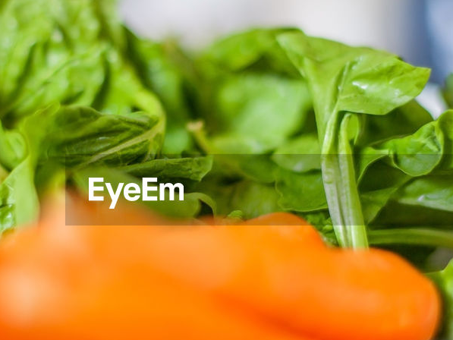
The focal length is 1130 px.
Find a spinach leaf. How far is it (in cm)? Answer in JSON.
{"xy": [340, 110], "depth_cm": 36.6}
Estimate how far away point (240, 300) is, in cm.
28.3
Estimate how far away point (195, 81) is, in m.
0.447
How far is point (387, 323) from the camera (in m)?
0.301
